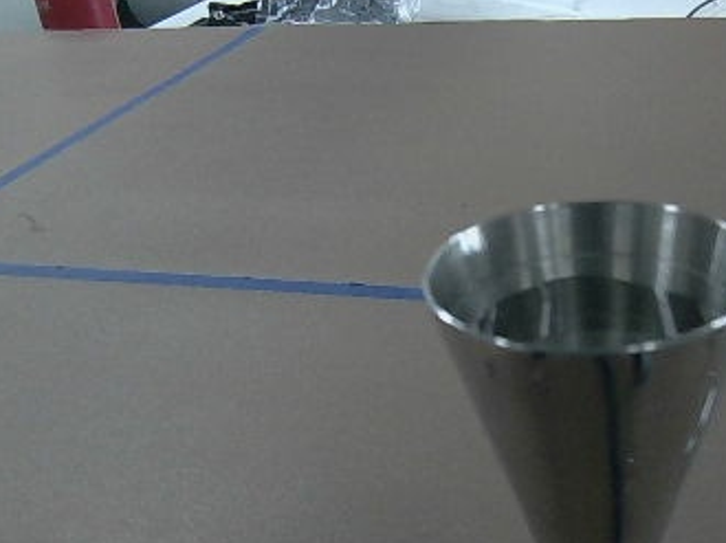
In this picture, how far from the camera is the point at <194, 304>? Roughly 413 mm from the viewpoint.
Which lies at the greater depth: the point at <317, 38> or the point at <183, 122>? The point at <317, 38> lies farther out.
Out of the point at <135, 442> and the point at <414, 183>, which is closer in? The point at <135, 442> is closest.
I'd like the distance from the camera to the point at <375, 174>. Its depth is about 513 mm.
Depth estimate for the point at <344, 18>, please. The depth is 1065 mm.
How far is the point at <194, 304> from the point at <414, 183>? I'd say 134 mm.
